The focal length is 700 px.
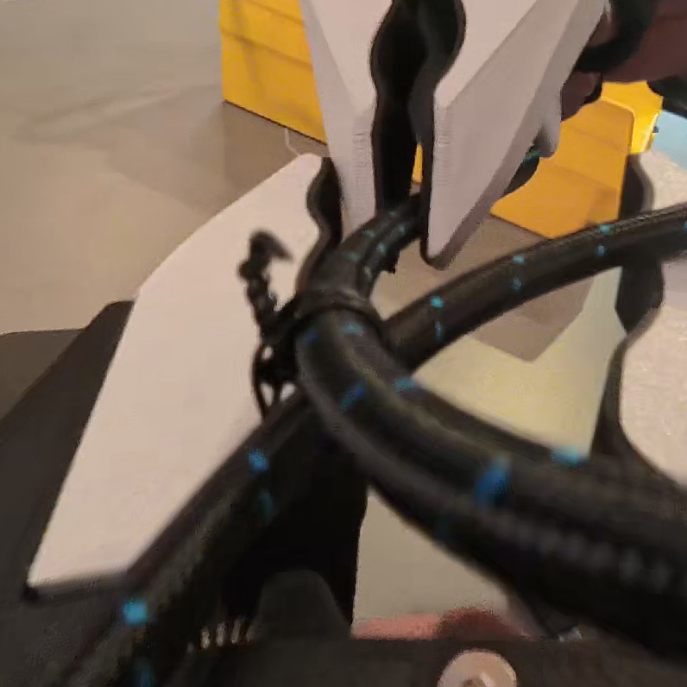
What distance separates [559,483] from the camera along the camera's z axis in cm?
5.4

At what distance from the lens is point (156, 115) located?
0.455m

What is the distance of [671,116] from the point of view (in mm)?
666

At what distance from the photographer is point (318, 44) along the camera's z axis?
0.130m
